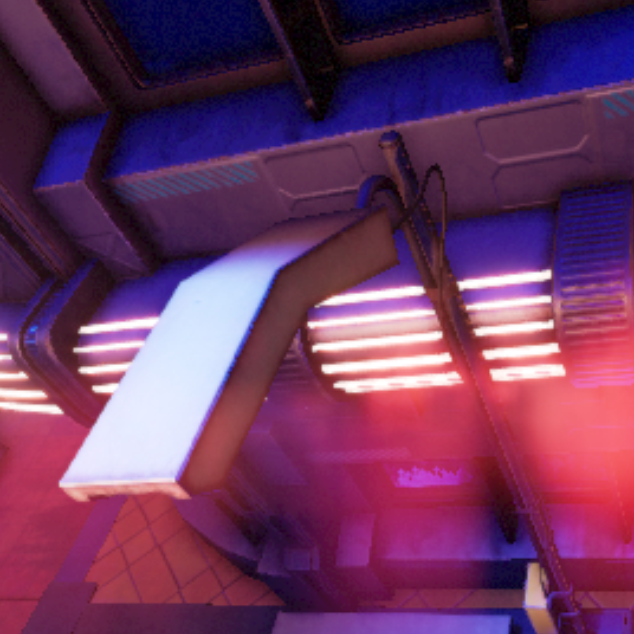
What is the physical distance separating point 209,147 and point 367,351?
5.24 feet

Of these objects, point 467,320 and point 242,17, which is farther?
point 242,17

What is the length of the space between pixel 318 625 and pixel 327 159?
4.94m

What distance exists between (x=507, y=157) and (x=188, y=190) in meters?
2.01

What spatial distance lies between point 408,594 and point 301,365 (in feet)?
15.6

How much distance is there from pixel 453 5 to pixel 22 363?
3.39 m

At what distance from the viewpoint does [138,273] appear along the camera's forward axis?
18.0 feet

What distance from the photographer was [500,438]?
13.6 feet

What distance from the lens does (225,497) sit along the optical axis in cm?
707

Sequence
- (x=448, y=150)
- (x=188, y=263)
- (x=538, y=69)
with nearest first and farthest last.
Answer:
(x=538, y=69), (x=448, y=150), (x=188, y=263)

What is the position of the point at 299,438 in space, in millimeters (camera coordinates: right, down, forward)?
(-113, 1067, 6616)

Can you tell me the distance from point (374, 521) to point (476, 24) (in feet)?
17.4

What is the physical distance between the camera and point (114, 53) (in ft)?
17.0

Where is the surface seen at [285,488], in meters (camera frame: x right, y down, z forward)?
(-0.26, 1.64, 7.27)

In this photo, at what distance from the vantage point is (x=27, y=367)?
5209 mm

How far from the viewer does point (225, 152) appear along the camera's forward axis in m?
4.78

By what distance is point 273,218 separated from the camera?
16.3ft

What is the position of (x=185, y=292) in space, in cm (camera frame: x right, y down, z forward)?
(-33, -6, 218)

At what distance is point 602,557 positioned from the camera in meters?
6.70

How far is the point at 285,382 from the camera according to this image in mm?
4544

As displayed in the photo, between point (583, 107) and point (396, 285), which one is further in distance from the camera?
point (396, 285)

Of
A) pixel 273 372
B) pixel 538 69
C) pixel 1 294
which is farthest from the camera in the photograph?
pixel 1 294

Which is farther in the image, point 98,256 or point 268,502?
point 268,502
